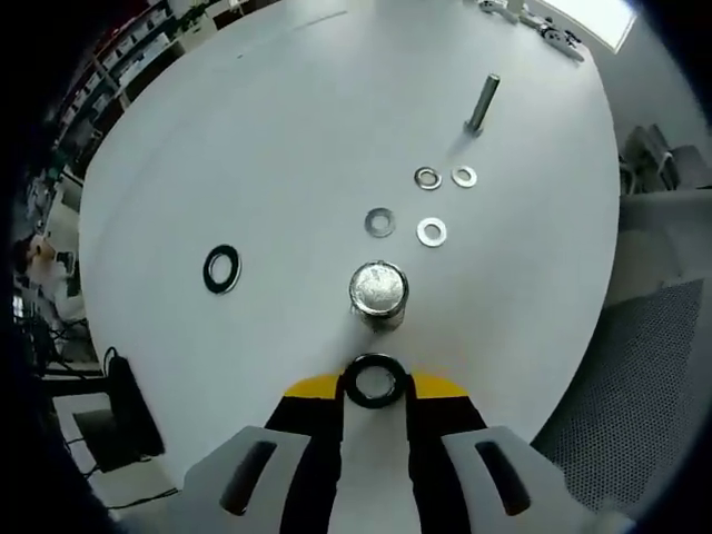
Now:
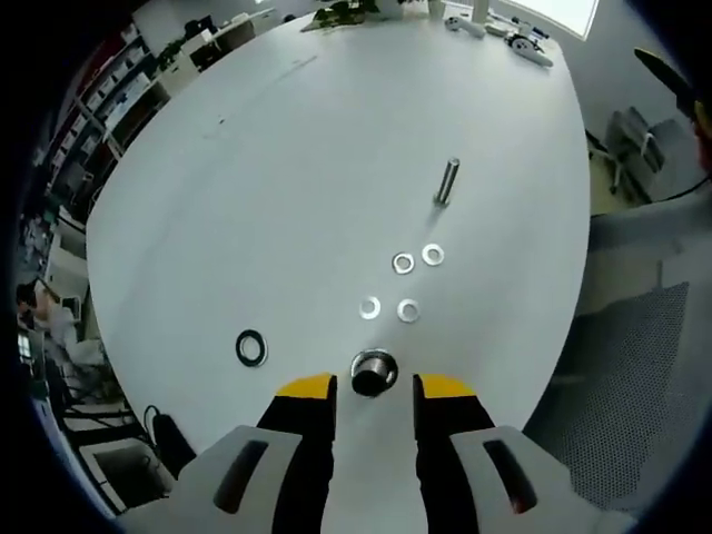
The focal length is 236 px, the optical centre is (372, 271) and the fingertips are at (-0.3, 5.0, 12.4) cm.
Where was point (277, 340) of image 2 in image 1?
[254, 258]
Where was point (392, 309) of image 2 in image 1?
[410, 228]
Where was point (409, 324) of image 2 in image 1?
[431, 249]
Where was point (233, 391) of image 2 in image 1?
[197, 325]
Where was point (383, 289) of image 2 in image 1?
[400, 203]
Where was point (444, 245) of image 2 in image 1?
[476, 168]
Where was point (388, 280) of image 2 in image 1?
[408, 194]
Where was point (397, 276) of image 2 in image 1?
[420, 191]
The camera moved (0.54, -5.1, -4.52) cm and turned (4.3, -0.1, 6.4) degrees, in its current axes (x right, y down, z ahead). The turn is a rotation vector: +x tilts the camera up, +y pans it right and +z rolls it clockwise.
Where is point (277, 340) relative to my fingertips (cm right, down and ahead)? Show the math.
Same point in image 1: (254, 258)
Lens distortion: too large to triangulate
Depth by eye ≈ 19.2 cm
Right of the camera ≈ -8.5 cm
Down from the camera ≈ 6.2 cm
From the fingertips = (right, down, depth) - fingertips = (-8.5, 6.2, 19.2) - (-0.3, 5.0, 12.4) = (-8.2, 1.2, 6.8) cm
Between the fingers? no
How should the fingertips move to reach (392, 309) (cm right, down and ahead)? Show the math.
Same point in image 1: (410, 228)
Lens distortion: small
With the camera's turn undone = (410, 228) rotated by (-4.3, 0.1, -6.4) degrees = (406, 242)
Shift in y = 242 - 309 = -67 px
Pixels from centre = 242 - 271 = -29 px
Depth = (focal length * move down - pixels from centre * move ahead) / shift = (236 * (-5.1) - (-29) * (-4.52)) / (-67) = (-1203.6 - 131.08) / (-67) = -1334.68 / (-67) = 19.9 cm
Right of the camera = (x - centre x) * depth / focal length = (392 - 372) * 19.9 / 236 = 1.7 cm
Down from the camera = (y - centre y) * depth / focal length = (309 - 271) * 19.9 / 236 = 3.2 cm
From the fingertips = (right, down, depth) - fingertips = (1.7, 3.2, 19.9) - (-0.3, 5.0, 12.4) = (2.0, -1.8, 7.5) cm
Between the fingers? no
